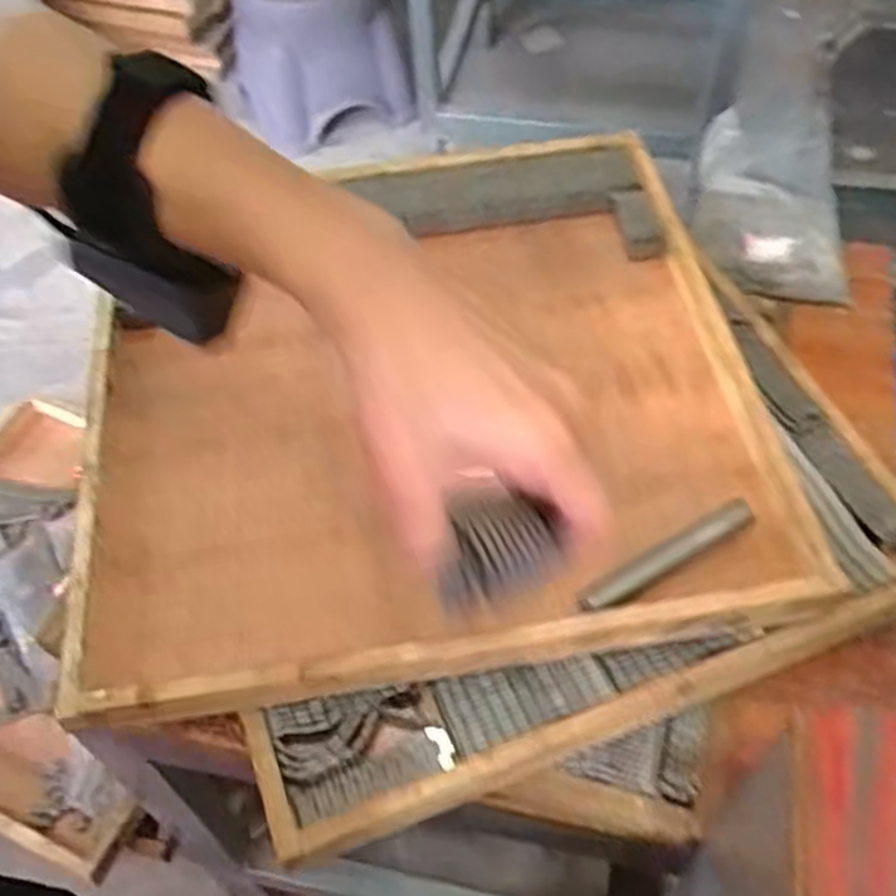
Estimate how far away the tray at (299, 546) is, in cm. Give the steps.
Opposite edges: (59, 710), (846, 580)
True span ~ 50.3 cm
Apparent span = sqrt((846 - 59)**2 + (710 - 580)**2) = 798 px
Focal length ~ 950 px
Distance from the camera = focal length * true span / apparent span = 950 * 50.3 / 798 = 59.9 cm
